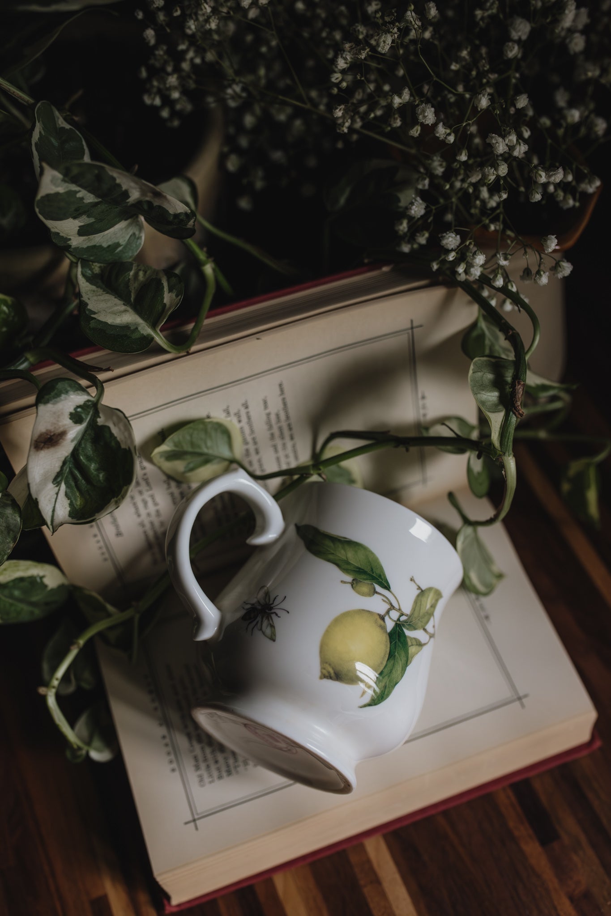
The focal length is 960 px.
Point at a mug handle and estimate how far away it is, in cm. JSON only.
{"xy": [182, 541], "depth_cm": 29.3}
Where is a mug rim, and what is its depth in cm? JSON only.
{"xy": [389, 502], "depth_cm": 30.5}
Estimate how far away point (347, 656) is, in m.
0.285
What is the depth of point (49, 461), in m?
0.281
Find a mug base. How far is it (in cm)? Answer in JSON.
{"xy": [279, 747], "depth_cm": 30.8}
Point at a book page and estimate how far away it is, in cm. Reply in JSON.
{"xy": [449, 734], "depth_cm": 35.2}
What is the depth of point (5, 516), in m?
0.283
